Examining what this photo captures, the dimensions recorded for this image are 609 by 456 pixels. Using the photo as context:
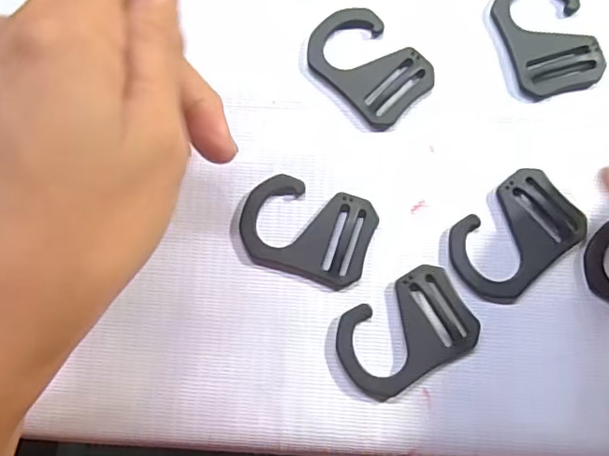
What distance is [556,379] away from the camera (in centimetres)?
20.3

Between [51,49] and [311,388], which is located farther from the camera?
[311,388]

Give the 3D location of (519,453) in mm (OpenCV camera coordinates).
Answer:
(77, 80, 200)

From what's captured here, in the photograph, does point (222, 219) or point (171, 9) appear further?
point (222, 219)

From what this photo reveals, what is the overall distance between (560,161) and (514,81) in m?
0.036

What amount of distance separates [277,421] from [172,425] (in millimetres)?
39

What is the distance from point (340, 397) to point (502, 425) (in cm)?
5.8

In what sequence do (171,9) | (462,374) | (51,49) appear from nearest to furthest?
(51,49) < (171,9) < (462,374)

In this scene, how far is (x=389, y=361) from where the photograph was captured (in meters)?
0.206

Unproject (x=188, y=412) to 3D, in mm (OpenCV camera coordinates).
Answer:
(-43, 68, 206)

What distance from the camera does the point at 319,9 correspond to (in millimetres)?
231

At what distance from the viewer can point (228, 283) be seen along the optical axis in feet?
0.698

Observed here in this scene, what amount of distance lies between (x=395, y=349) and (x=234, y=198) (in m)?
0.083

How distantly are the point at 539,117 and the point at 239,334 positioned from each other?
0.144 meters

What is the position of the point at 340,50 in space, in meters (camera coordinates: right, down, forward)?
(0.015, -0.072, 0.226)

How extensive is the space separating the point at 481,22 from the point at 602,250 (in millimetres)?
102

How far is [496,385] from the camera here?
0.665ft

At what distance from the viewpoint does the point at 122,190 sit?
0.442ft

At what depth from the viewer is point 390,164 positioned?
8.59 inches

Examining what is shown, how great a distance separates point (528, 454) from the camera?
19.9 centimetres

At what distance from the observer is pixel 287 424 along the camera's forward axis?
0.203m

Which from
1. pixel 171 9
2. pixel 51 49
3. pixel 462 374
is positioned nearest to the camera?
pixel 51 49

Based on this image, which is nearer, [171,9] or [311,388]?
[171,9]
